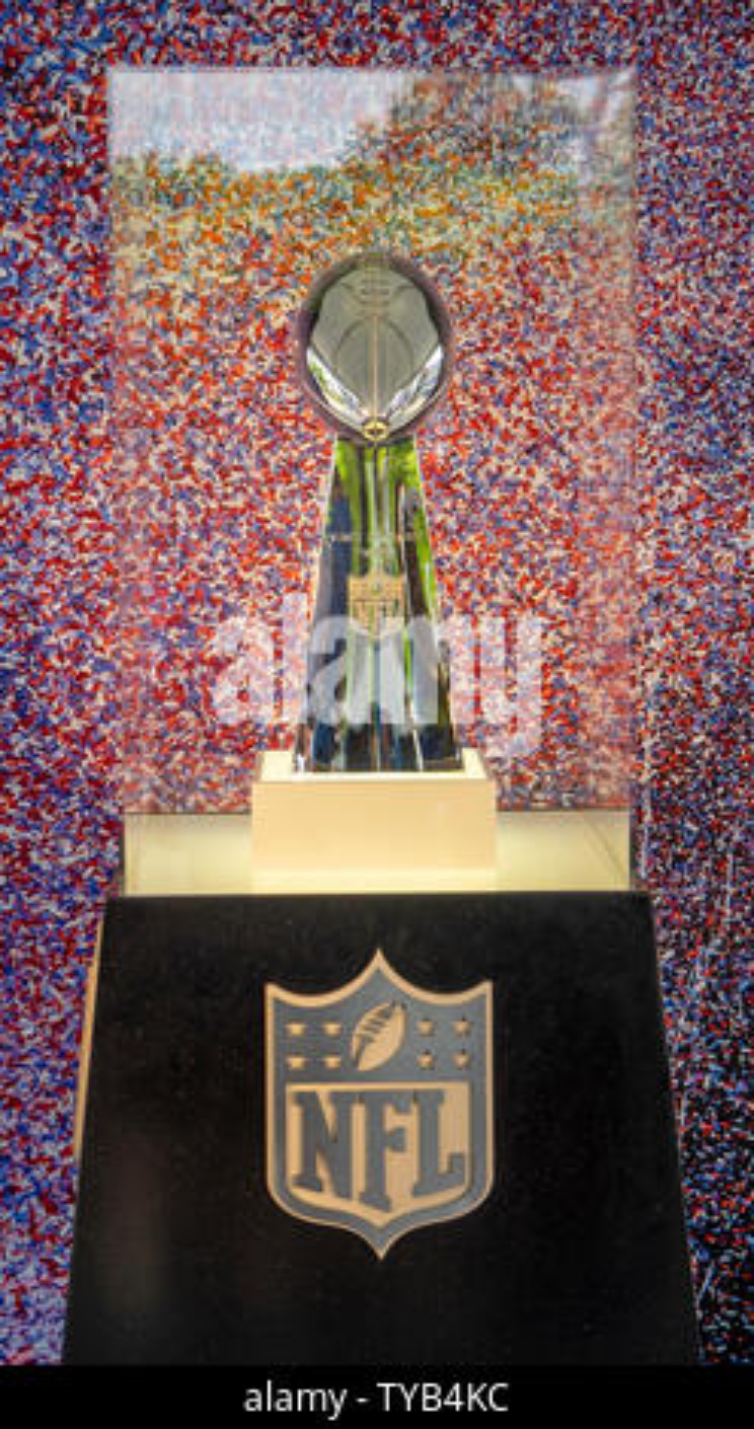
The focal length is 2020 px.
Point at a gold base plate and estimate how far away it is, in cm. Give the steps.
Location: (372, 837)
Opposite edges: (129, 843), (627, 837)
Size in the image = √((627 - 129)² + (843 - 837)²) = 498 px
Real size ≈ 52.0 cm
Depth = focal length × real size / size in the image = 2020 × 52.0 / 498 = 210.9 cm
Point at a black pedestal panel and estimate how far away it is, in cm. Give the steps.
Location: (442, 1278)
Opposite edges: (83, 1150), (673, 1144)
Size in the image = √((673 - 83)² + (1150 - 1144)²) = 590 px
Real size ≈ 58.2 cm
Depth = focal length × real size / size in the image = 2020 × 58.2 / 590 = 199.3 cm
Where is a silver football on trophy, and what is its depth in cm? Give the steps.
Location: (375, 348)
Opposite edges: (375, 253), (375, 445)
Size in the image = 445 - 253 = 192 px
Real size ≈ 20.3 cm
Depth = focal length × real size / size in the image = 2020 × 20.3 / 192 = 213.6 cm
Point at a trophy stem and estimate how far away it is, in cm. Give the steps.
Location: (375, 624)
Opposite edges: (375, 445), (378, 767)
Size in the image = √((378 - 375)² + (767 - 445)²) = 322 px
Real size ≈ 35.2 cm
Depth = focal length × real size / size in the image = 2020 × 35.2 / 322 = 220.8 cm
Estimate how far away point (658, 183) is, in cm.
250.5
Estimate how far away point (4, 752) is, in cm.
255.5
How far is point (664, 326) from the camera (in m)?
2.52
